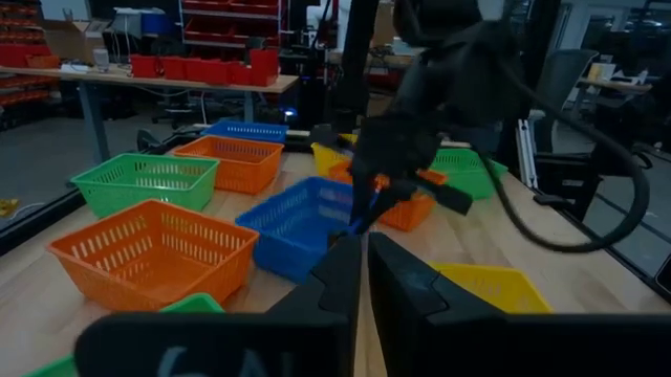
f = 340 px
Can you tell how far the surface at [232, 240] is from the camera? 0.350 metres.
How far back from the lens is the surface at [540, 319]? 0.036 metres.
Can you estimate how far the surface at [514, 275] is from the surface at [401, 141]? 0.158 metres.
